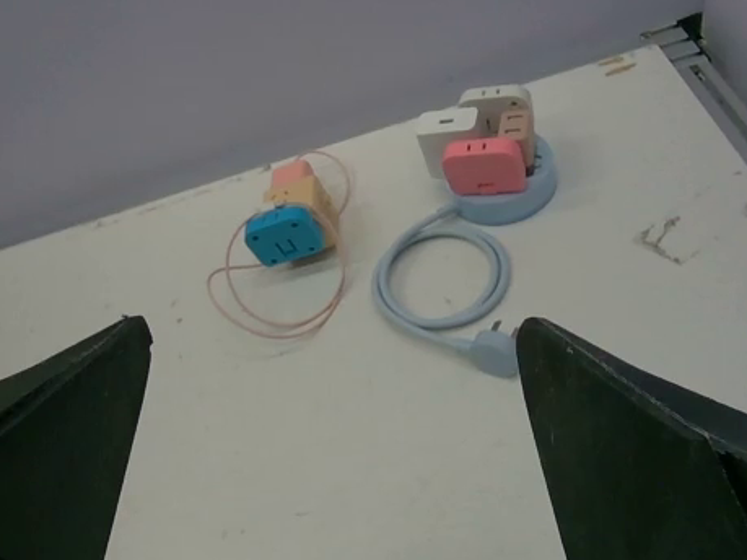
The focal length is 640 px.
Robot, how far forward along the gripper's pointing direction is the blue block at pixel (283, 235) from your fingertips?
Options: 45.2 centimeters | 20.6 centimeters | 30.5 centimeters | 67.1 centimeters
30.5 centimeters
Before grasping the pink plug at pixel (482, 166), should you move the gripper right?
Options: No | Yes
Yes
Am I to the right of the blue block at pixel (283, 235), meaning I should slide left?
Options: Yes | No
Yes
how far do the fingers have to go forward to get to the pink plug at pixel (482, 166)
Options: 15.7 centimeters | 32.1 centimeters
32.1 centimeters
